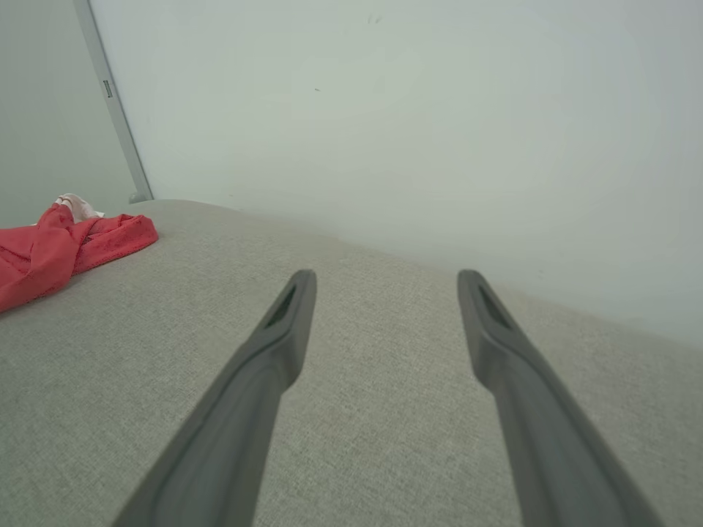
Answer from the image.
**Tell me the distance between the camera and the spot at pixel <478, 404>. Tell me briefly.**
23.5 centimetres from the camera.

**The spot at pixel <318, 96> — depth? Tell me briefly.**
About 57.2 centimetres from the camera.

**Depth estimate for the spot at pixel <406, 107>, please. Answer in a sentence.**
The depth is 49.7 centimetres.

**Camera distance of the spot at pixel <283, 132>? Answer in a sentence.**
That's 65.0 centimetres.

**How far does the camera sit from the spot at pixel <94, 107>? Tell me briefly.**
Close to 89.0 centimetres.

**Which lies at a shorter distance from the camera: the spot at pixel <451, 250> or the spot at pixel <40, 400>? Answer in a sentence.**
The spot at pixel <40, 400> is closest.

